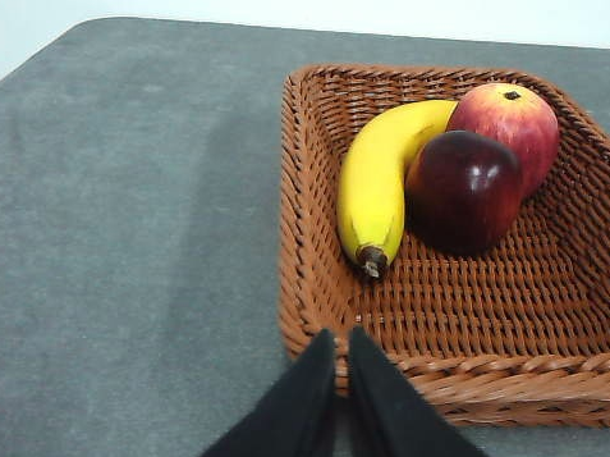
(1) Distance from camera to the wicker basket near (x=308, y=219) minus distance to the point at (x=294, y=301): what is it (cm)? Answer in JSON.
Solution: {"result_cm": 4.0}
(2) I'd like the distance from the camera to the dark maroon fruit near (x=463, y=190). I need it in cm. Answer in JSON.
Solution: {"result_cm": 29.5}
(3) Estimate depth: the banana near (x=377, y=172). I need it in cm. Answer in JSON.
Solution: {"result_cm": 31.6}
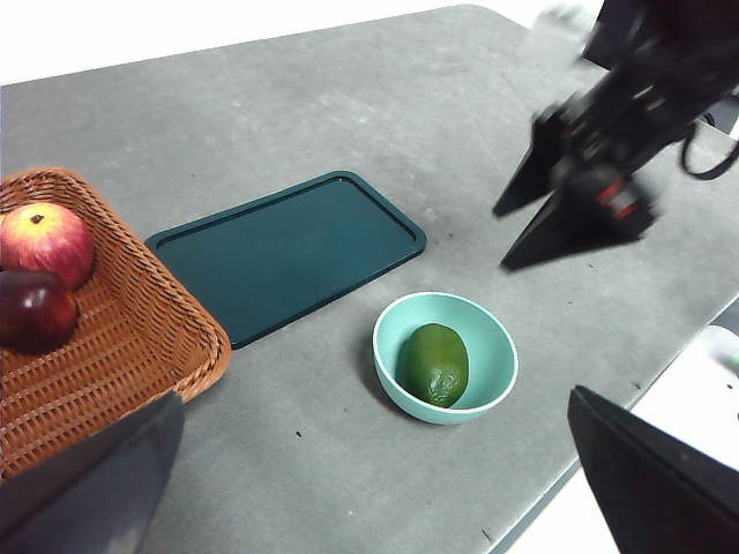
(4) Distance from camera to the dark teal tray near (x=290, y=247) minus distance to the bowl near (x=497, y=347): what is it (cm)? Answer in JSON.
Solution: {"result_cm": 10.0}
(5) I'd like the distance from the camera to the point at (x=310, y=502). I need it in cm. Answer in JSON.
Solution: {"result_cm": 38.1}
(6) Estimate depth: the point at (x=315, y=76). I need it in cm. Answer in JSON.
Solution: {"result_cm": 82.7}
